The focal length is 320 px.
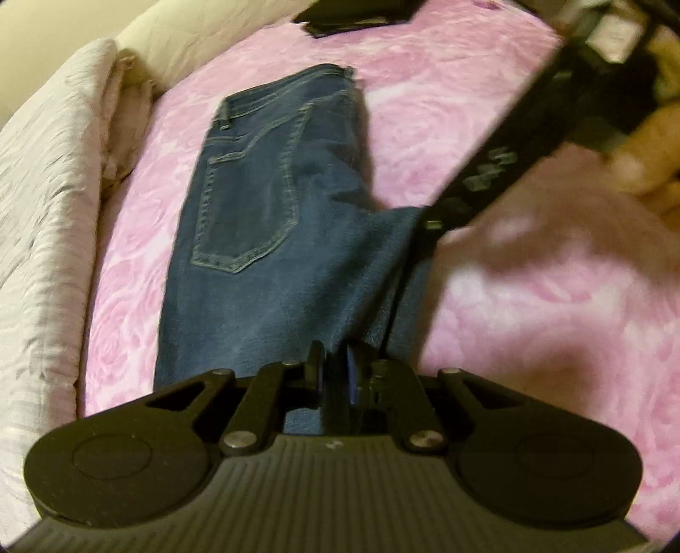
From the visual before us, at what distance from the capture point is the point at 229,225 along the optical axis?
0.304m

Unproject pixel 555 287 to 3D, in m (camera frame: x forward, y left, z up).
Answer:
(0.178, -0.148, -0.009)

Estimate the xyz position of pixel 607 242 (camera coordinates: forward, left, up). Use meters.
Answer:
(0.169, -0.197, 0.023)

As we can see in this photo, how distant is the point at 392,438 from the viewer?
64mm

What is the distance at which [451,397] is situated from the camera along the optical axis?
0.080 m

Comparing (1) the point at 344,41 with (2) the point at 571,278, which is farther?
(1) the point at 344,41

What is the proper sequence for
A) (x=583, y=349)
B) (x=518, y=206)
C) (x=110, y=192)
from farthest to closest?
(x=110, y=192) → (x=518, y=206) → (x=583, y=349)

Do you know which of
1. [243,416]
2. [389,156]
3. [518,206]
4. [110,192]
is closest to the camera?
[243,416]

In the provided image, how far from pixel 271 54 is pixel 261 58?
2.6 centimetres

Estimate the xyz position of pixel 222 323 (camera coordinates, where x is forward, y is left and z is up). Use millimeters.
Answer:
(248, 92, -40)

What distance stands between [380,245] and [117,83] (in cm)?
80.6

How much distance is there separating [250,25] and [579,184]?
0.872 meters

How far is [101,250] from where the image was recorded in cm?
45.8

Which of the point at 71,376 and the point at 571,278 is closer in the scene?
the point at 571,278

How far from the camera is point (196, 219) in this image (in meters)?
0.326

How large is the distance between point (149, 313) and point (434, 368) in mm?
309

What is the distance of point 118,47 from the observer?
57.9cm

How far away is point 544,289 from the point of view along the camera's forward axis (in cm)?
18.1

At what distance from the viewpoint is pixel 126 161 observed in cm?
55.4

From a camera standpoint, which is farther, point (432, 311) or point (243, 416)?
point (432, 311)

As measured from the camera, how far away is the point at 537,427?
57 mm

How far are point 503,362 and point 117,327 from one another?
42.1 centimetres

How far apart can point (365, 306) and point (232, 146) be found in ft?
0.947
